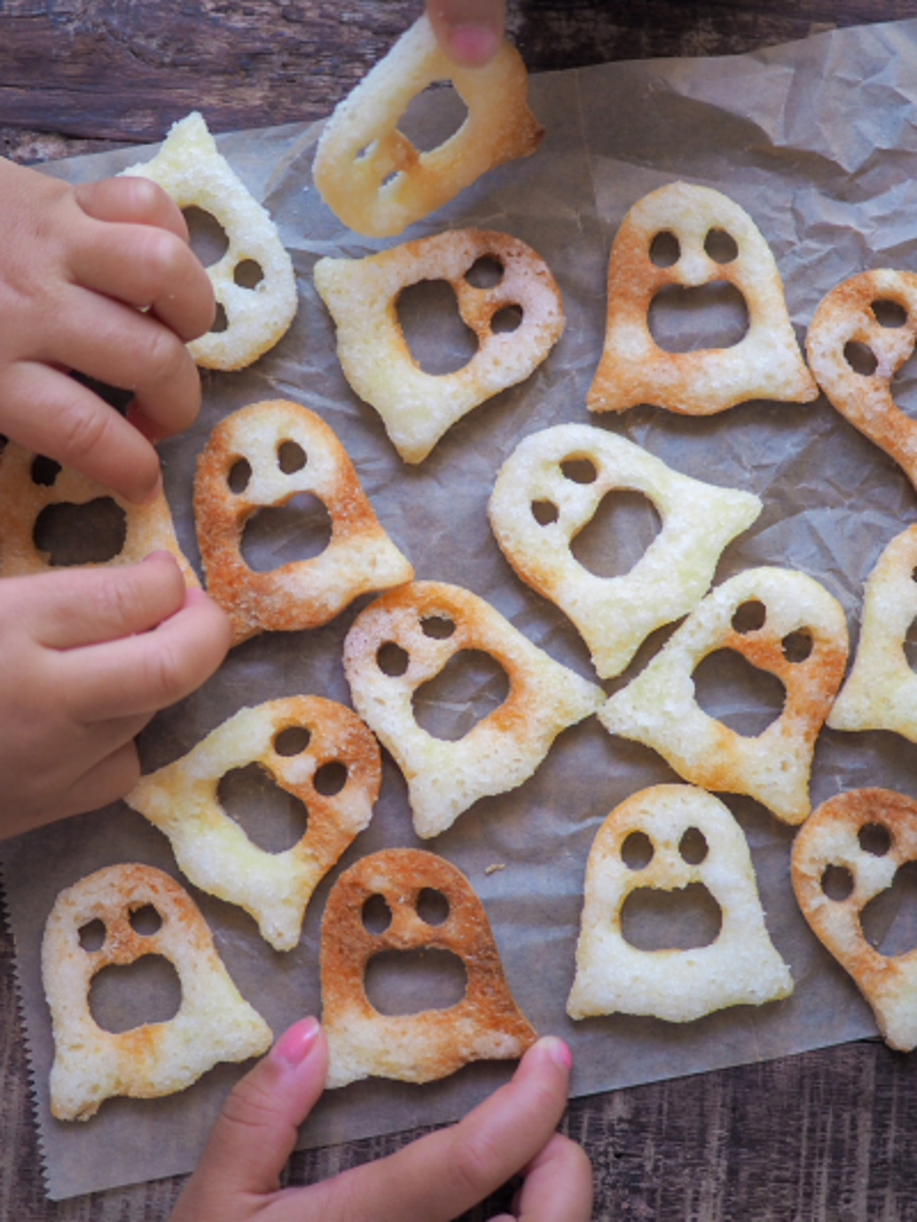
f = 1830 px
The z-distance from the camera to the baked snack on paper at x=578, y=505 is 51 centimeters.
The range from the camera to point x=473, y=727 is 52 centimeters.
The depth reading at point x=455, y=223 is 52 centimeters.
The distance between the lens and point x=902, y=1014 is 50 centimeters.
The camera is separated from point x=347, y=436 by 52 centimeters.
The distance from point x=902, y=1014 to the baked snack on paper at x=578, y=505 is 17 centimeters.
